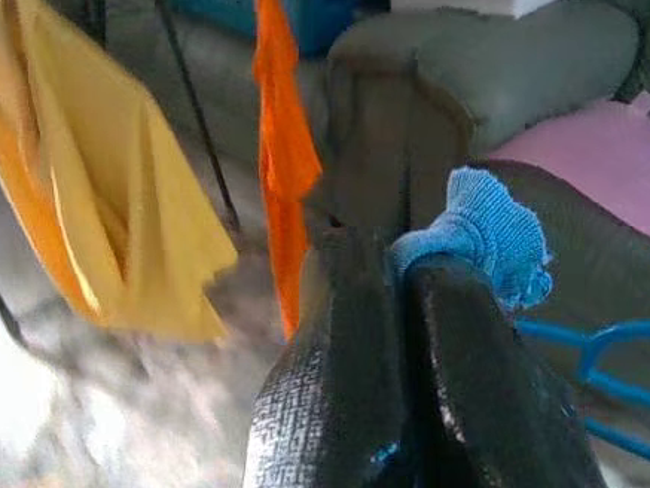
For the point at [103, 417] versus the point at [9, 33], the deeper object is the point at [103, 417].
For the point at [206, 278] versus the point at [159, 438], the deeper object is the point at [159, 438].
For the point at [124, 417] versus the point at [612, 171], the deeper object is the point at [124, 417].
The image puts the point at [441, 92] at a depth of 102.1 cm.
